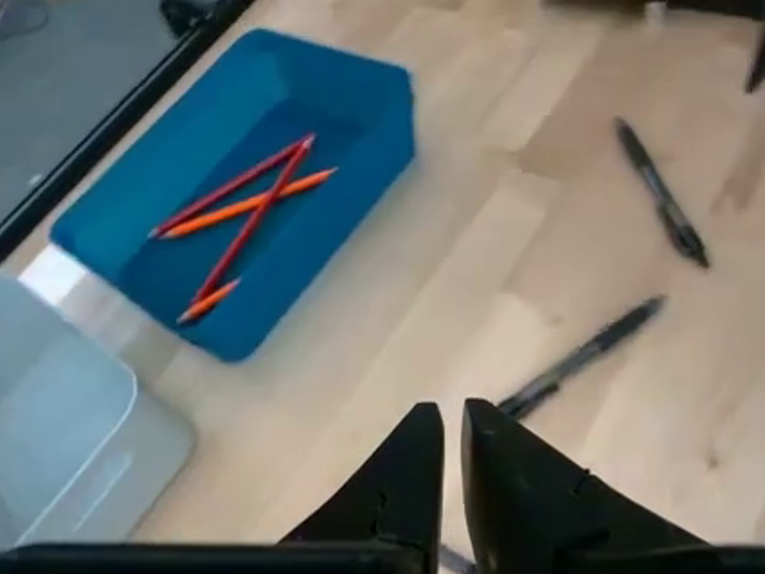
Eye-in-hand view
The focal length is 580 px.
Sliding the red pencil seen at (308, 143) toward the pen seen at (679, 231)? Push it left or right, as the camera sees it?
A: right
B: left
A
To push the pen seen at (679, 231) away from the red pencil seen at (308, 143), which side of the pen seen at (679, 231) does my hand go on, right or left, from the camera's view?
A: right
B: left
B
